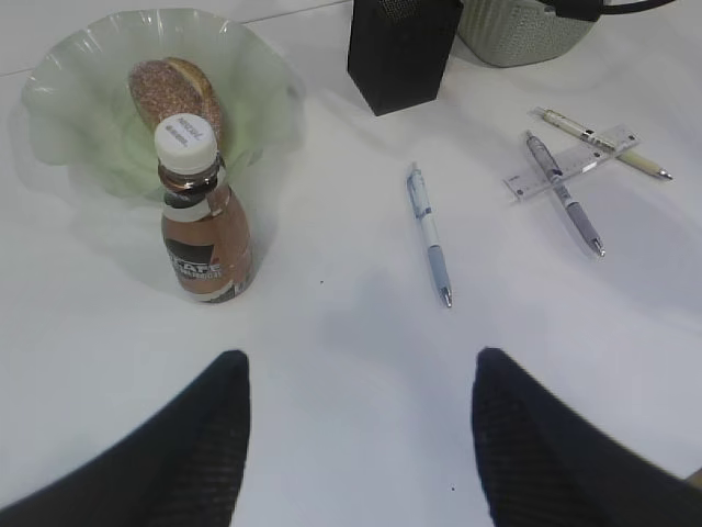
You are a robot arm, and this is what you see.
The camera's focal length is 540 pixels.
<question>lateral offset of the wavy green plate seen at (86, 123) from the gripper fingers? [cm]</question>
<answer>23.8 left</answer>
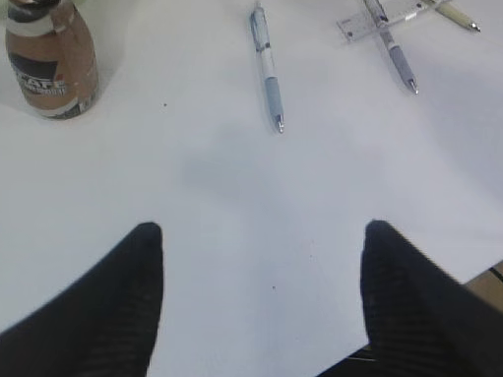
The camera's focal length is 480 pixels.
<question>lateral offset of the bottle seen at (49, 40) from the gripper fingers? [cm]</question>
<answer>13.5 left</answer>
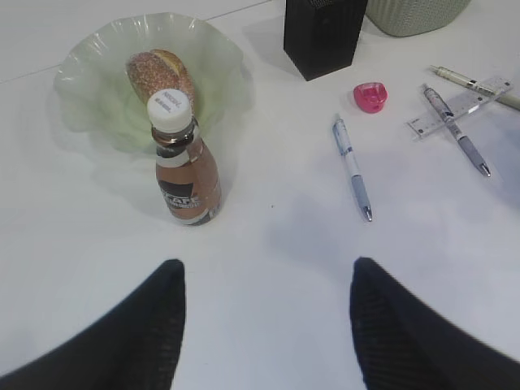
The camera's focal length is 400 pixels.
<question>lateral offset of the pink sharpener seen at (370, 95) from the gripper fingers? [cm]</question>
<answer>13.3 right</answer>
